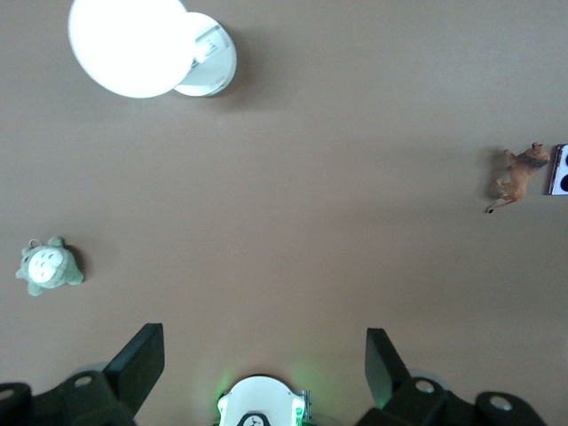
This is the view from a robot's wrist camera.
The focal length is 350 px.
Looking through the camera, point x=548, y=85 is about 21 in away.
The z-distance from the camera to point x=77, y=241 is 26 in.
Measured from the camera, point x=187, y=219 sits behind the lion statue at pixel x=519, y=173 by 4 in.
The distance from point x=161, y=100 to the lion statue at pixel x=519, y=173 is 23 in.
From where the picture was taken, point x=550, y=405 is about 29 in away.
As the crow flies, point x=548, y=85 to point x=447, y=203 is 9 in.
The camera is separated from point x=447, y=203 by 24 in.
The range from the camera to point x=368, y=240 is 25 in.
